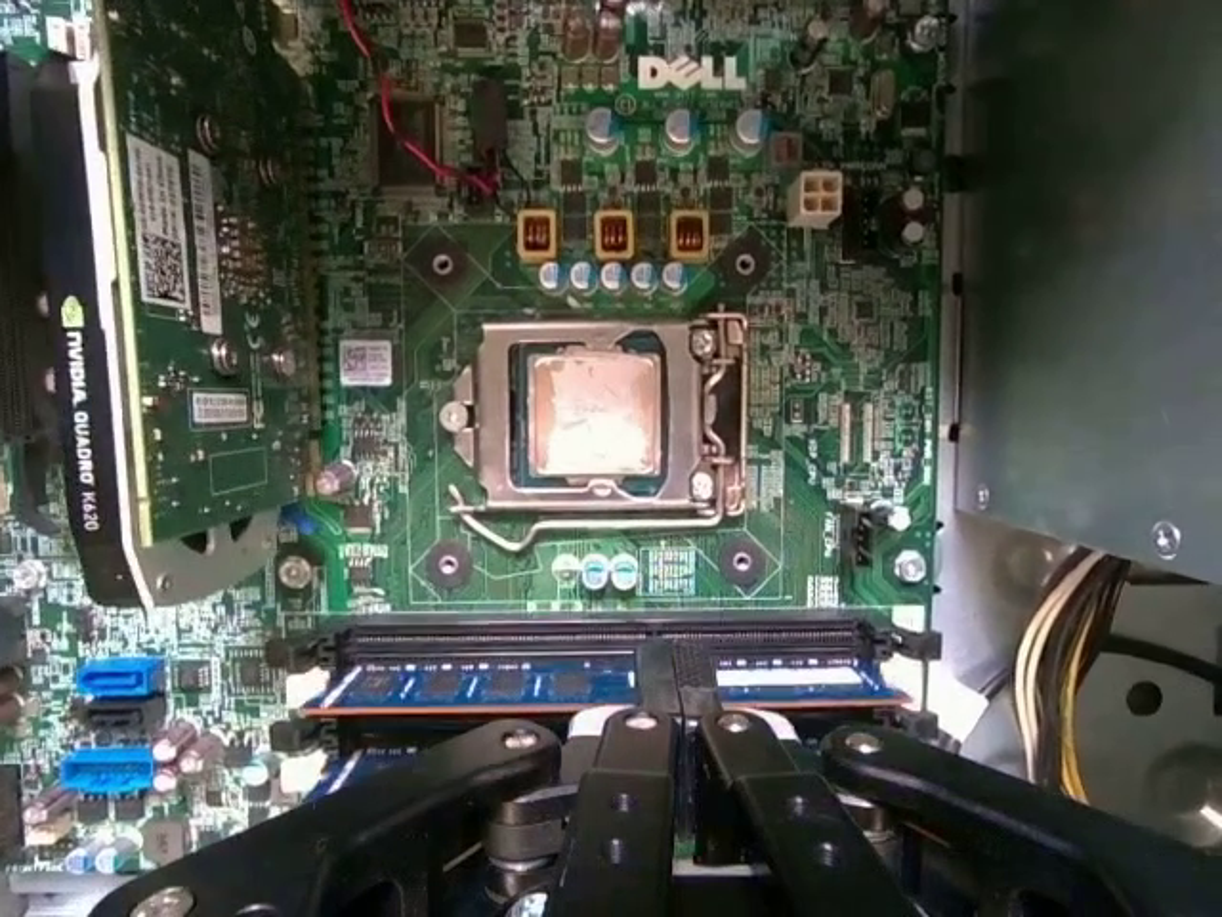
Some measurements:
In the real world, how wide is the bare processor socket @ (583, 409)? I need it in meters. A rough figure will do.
Looks like 0.05 m.
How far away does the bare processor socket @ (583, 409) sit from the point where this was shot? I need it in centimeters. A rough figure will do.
It's 18 cm away.
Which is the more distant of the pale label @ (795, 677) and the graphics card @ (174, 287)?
The pale label, by depth.
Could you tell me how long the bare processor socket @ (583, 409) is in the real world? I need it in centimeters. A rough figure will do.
7 cm or so.
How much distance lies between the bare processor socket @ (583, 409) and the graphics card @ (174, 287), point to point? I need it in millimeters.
Around 90 mm, point to point.
